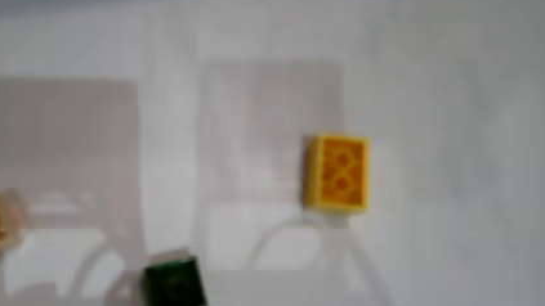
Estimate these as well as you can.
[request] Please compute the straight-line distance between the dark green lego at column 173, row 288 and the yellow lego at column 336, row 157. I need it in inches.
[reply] Roughly 2.9 in.
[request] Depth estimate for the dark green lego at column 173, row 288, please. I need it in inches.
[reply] The dark green lego at column 173, row 288 sits about 5.7 in away.
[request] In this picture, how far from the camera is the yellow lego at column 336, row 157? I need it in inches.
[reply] It's 6.3 in away.
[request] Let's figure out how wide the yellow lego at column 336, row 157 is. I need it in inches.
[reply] Somewhere near 0.8 in.
